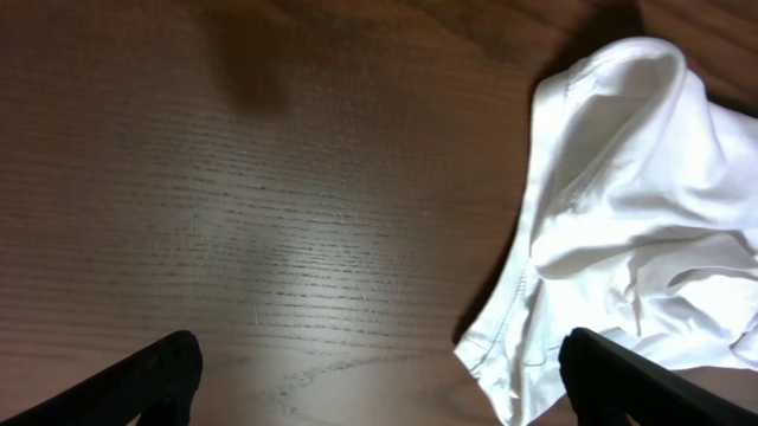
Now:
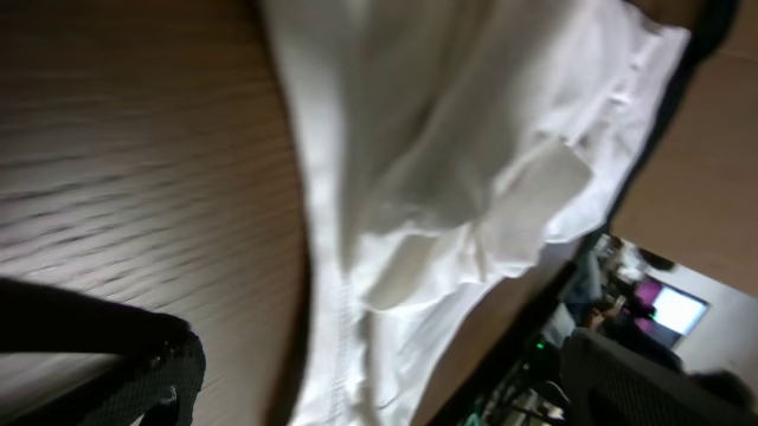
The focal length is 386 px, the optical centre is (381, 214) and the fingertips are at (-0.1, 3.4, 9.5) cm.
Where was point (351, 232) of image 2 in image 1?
[541, 217]
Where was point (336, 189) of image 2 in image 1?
[540, 194]
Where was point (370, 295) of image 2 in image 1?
[542, 268]
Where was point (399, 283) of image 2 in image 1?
[562, 270]
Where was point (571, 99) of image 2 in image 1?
[733, 198]
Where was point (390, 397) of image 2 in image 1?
[536, 360]
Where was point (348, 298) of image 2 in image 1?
[528, 267]
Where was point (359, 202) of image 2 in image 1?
[549, 205]
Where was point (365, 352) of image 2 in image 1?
[527, 318]
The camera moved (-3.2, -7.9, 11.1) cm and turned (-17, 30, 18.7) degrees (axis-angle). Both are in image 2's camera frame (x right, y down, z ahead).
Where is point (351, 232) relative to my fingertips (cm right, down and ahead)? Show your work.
Match in image 1: (541, 217)
Lens distortion: small
Corrected for the turn = (541, 217) rotated by (17, -30, -18.7) degrees = (308, 84)
Shift in y = 84 - 232 = -148 px
Pixels from centre = 84 - 214 = -130 px
Depth = (focal length × move down - pixels from centre × move ahead) / shift = (386 × (-7.9) - (-130) × 11.1) / (-148) = (-3049.4 - (-1443)) / (-148) = -1606.4 / (-148) = 10.9 cm
Right of the camera = (x - centre x) × depth / focal length = (351 - 381) × 10.9 / 386 = -0.8 cm
Down from the camera = (y - centre y) × depth / focal length = (232 - 214) × 10.9 / 386 = 0.5 cm
From the fingertips = (right, down, depth) - fingertips = (-0.8, 0.5, 10.9) - (-0.1, 3.4, 9.5) = (-0.7, -2.9, 1.4) cm
Between the fingers? no
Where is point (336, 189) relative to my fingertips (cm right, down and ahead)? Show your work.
Match in image 1: (540, 194)
Lens distortion: small
Corrected for the turn = (540, 194) rotated by (17, -30, -18.7) degrees = (301, 60)
Shift in y = 60 - 189 = -129 px
Pixels from centre = 60 - 214 = -154 px
Depth = (focal length × move down - pixels from centre × move ahead) / shift = (386 × (-7.9) - (-154) × 11.1) / (-129) = (-3049.4 - (-1709.4)) / (-129) = -1340 / (-129) = 10.4 cm
Right of the camera = (x - centre x) × depth / focal length = (336 - 381) × 10.4 / 386 = -1.2 cm
Down from the camera = (y - centre y) × depth / focal length = (189 - 214) × 10.4 / 386 = -0.7 cm
From the fingertips = (right, down, depth) - fingertips = (-1.2, -0.7, 10.4) - (-0.1, 3.4, 9.5) = (-1.1, -4.1, 0.9) cm
Between the fingers? no
